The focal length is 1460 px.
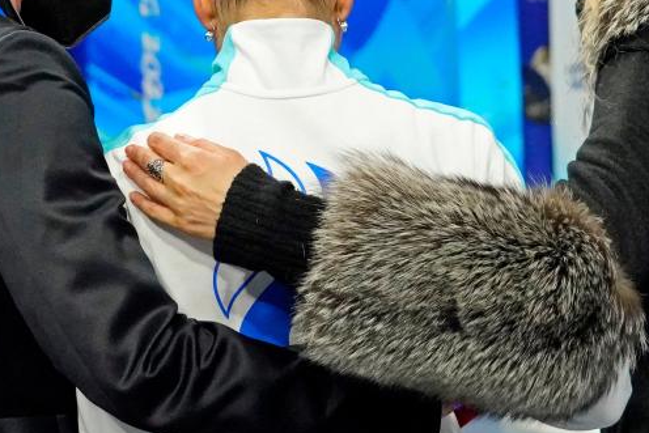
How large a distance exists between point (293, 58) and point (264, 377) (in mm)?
359

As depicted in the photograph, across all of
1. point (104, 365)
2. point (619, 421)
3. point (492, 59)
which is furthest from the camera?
point (492, 59)

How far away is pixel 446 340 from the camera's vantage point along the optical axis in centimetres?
139

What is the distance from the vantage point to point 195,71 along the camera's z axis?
10.9m

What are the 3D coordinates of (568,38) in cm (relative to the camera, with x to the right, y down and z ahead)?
(124, -90, 738)

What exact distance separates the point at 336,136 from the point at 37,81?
332mm

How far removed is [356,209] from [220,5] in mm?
329

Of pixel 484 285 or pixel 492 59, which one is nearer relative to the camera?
pixel 484 285

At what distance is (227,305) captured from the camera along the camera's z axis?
5.11 ft

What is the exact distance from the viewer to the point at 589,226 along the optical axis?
1.41 m

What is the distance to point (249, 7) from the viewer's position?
159 centimetres

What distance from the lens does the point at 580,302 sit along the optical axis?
1.40 metres

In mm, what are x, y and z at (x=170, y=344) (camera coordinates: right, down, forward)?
(-147, 122, 1393)

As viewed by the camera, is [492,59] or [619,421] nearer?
[619,421]

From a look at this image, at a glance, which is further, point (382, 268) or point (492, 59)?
point (492, 59)

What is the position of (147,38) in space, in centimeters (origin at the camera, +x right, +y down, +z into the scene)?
(-139, -139, 1133)

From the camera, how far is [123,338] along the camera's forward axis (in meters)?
1.37

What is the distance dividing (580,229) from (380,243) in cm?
19

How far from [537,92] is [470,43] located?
714mm

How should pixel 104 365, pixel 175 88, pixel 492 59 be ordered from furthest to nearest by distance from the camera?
pixel 175 88 → pixel 492 59 → pixel 104 365

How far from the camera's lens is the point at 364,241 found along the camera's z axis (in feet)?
4.66

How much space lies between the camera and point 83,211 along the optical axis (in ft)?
4.54

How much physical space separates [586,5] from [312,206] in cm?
41
